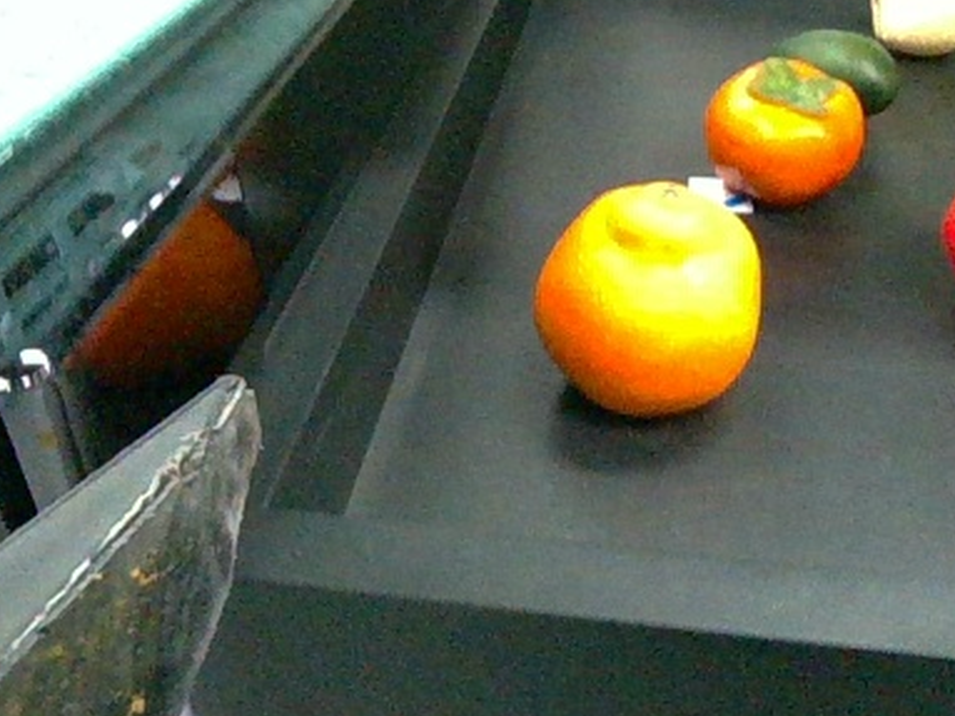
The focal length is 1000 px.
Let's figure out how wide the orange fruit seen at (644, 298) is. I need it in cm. 9 centimetres
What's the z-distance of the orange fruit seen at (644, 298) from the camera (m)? 0.39 metres
